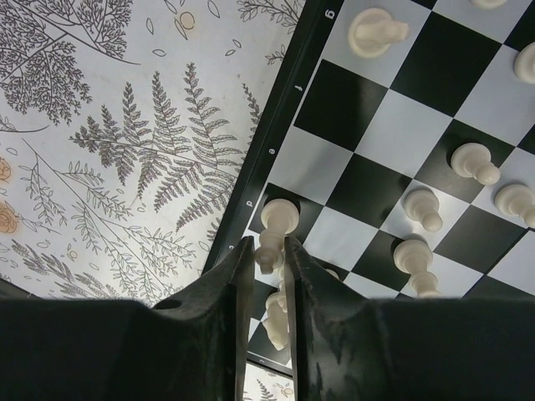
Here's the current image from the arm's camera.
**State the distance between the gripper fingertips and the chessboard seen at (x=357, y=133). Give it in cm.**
6.7 centimeters

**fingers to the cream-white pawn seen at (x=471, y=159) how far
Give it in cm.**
9.8 centimeters

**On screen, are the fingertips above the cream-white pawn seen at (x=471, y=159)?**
no

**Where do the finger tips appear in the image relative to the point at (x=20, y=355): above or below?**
above

